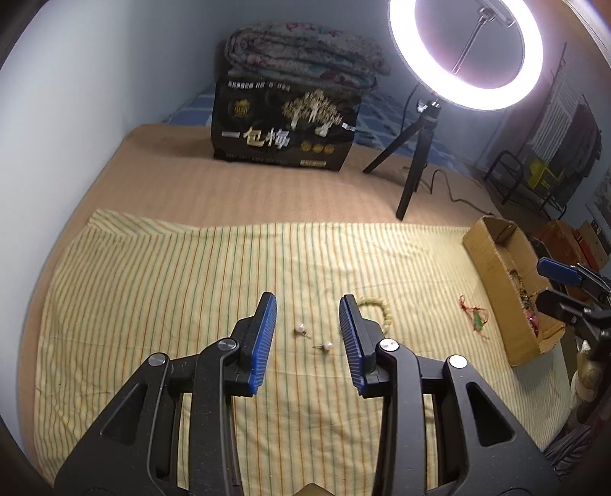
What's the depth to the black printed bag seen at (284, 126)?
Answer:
35 centimeters
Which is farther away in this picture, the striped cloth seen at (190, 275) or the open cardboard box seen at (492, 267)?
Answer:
The open cardboard box
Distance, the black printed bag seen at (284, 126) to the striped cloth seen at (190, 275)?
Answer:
27 centimeters
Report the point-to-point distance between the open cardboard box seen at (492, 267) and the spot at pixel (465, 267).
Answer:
5 centimeters
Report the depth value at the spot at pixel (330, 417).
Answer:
16 centimeters
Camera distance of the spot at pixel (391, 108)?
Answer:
102 centimeters
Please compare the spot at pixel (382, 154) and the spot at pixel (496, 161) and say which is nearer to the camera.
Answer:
The spot at pixel (382, 154)
